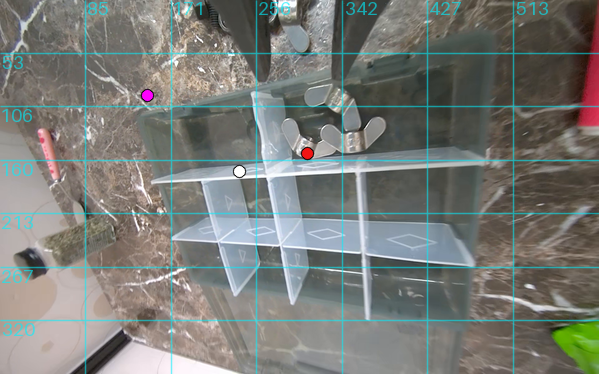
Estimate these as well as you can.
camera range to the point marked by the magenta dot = 26.8 cm
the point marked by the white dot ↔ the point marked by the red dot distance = 6.8 cm
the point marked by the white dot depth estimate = 20.6 cm
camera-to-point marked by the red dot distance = 19.8 cm
